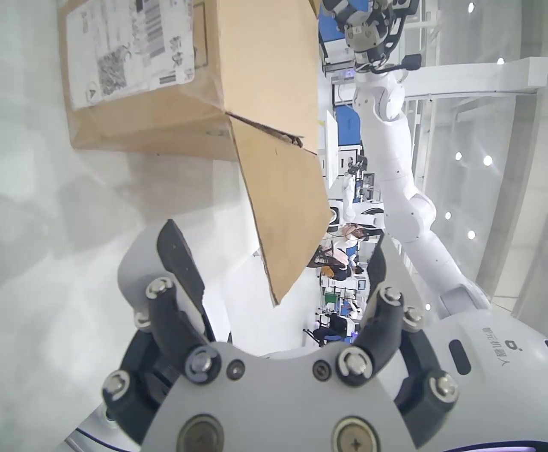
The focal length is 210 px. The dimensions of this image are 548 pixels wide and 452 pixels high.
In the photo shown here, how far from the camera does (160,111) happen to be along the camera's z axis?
0.123 metres

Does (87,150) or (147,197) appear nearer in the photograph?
(87,150)

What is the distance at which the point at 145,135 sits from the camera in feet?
0.473

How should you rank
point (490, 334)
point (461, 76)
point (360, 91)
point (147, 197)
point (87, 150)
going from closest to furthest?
point (87, 150), point (147, 197), point (490, 334), point (360, 91), point (461, 76)

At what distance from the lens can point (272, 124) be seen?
0.163 m

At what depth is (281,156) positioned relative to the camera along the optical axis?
194mm

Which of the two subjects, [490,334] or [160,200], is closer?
[160,200]

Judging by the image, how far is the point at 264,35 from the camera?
14.4 centimetres

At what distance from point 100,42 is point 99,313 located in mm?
230

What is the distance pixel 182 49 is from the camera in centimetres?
10.8

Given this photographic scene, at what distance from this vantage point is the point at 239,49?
0.117m

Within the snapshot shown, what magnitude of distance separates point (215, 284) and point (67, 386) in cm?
22.8

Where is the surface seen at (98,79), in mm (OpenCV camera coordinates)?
(-128, -104, 133)

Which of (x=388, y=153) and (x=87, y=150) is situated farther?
(x=388, y=153)

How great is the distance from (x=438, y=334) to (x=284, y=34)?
20.50 inches

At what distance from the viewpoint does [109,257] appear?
0.665ft

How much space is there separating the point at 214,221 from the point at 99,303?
204 millimetres

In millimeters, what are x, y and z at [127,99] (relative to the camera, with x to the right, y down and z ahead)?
(-101, -84, 129)

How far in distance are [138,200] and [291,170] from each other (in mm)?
179

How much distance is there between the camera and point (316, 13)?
31.8cm

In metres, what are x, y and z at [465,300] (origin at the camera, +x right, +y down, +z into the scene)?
(0.425, 0.171, 0.442)

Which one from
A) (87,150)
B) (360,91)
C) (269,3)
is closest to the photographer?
(269,3)

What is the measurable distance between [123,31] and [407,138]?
522 mm
